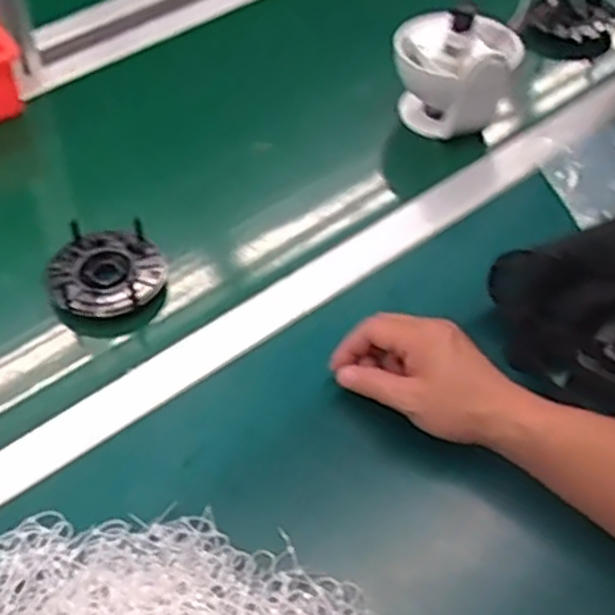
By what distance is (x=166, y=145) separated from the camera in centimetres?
117.3

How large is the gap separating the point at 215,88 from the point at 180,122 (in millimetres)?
83

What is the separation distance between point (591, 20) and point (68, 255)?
26.02 inches

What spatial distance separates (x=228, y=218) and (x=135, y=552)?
33.48 inches

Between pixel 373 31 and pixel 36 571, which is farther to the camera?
pixel 373 31

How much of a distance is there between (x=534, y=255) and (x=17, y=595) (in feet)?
1.47

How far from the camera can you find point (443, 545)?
524mm

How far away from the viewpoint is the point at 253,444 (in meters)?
0.56

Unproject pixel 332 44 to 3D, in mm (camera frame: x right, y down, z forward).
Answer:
(28, -335, 1038)

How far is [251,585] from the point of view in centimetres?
48.4

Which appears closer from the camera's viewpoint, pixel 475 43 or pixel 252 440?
pixel 252 440

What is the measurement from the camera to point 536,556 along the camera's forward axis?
0.52 meters

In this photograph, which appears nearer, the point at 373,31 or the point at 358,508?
the point at 358,508

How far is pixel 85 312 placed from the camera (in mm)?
636

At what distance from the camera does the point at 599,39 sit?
3.146 ft

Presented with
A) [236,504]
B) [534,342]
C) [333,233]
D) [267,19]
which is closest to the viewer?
[236,504]

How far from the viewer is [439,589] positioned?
50.6cm

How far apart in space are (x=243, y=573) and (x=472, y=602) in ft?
0.49

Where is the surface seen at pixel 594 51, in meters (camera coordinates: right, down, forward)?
(0.312, -0.281, 0.933)

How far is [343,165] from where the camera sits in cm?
114.3

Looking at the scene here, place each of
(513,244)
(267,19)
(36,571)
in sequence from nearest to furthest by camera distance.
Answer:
(36,571)
(513,244)
(267,19)

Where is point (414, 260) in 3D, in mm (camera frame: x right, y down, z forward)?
(89, -39, 684)

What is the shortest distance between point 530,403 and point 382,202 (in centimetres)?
32.2
